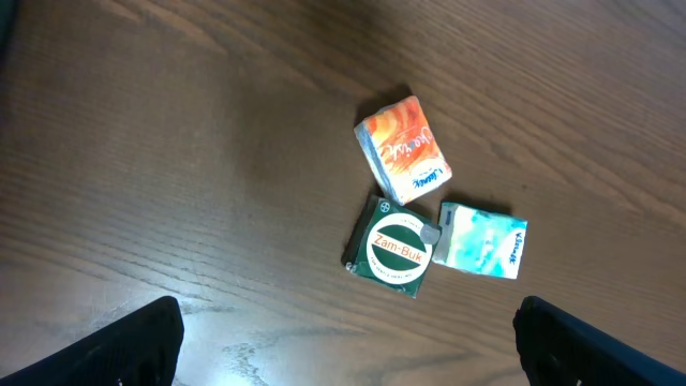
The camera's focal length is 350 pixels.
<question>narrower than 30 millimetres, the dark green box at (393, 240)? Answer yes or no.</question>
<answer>No.</answer>
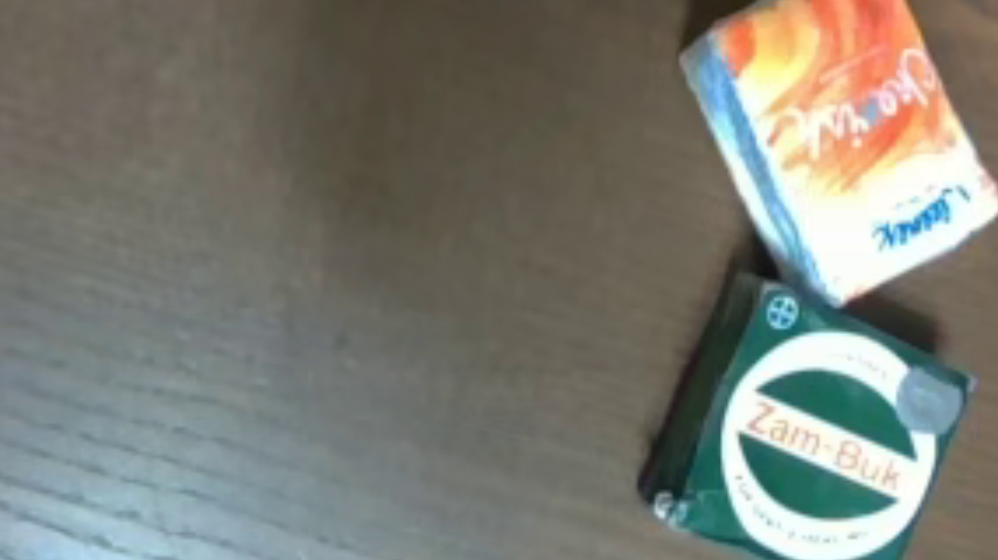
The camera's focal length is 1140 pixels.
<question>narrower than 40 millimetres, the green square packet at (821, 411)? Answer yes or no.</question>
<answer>No.</answer>
